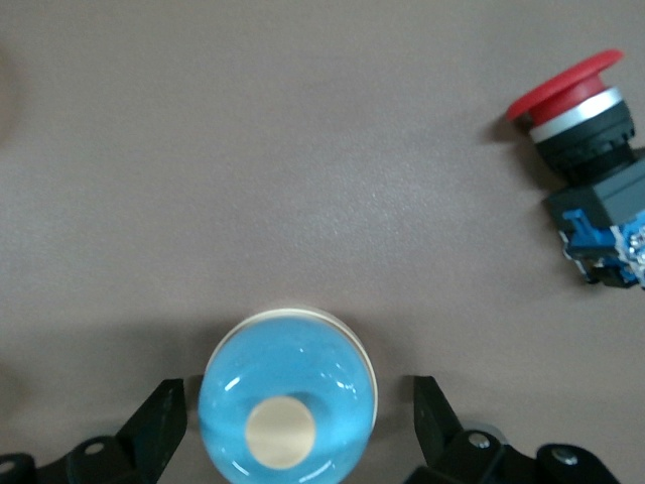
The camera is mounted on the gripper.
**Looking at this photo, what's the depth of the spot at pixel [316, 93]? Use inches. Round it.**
6

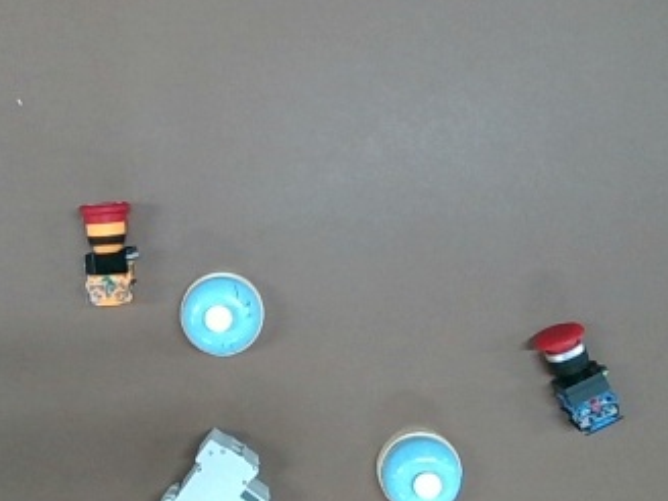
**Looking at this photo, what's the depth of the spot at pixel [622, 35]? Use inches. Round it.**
25

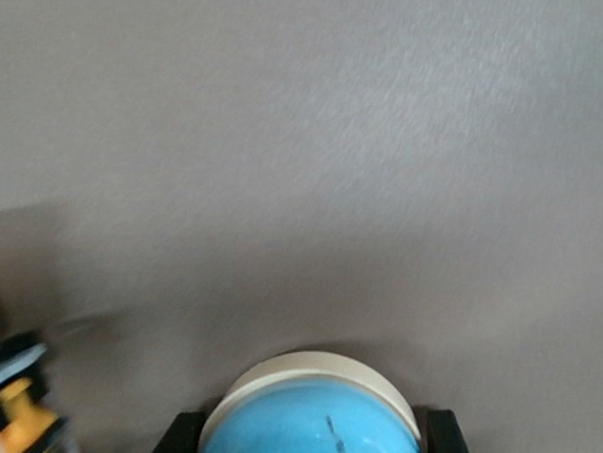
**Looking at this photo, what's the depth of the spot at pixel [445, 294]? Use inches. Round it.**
6

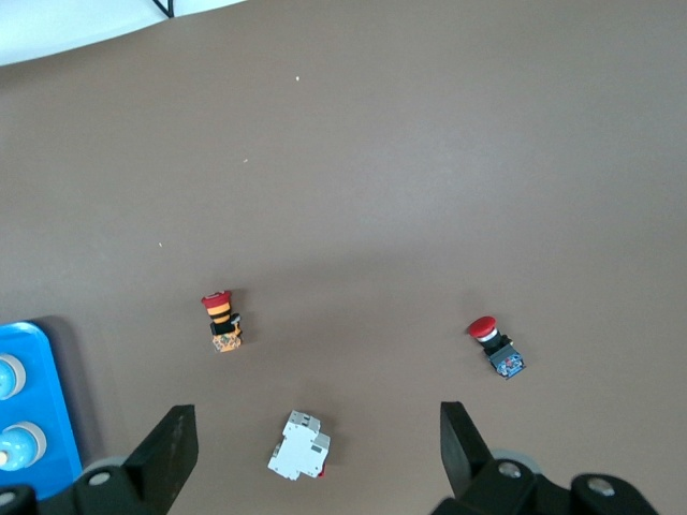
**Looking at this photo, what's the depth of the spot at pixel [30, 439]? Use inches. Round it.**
23

